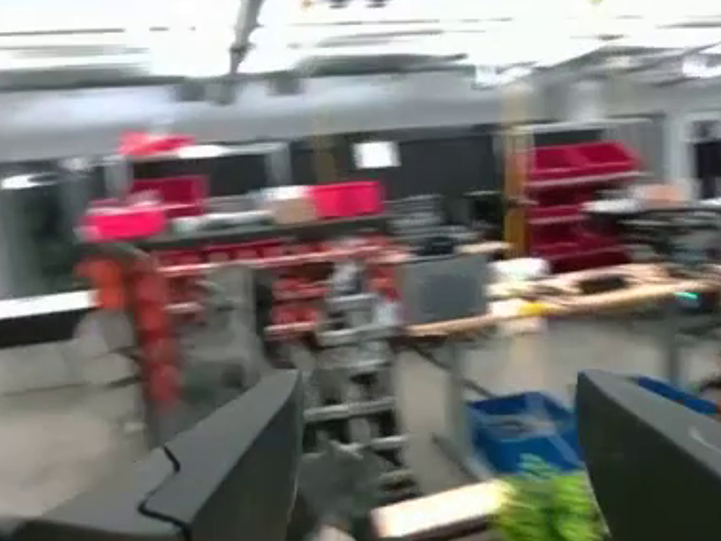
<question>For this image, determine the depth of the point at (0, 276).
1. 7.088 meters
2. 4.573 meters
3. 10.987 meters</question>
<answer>2.</answer>
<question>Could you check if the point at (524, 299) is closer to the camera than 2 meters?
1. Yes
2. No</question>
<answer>2.</answer>
